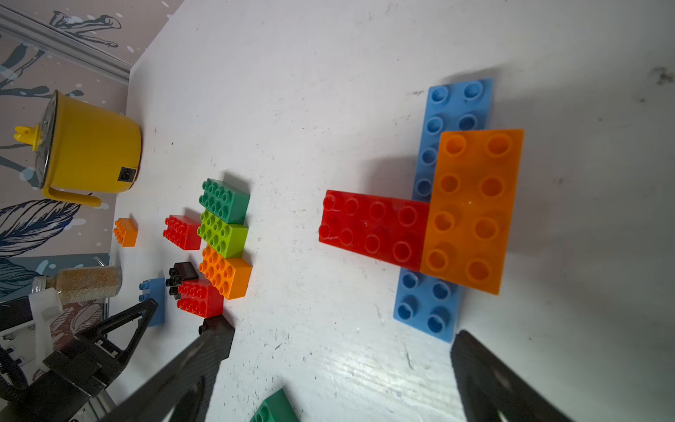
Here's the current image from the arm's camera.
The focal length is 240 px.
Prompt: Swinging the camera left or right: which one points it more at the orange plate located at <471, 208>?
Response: right

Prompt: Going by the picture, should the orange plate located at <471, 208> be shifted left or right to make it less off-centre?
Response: left

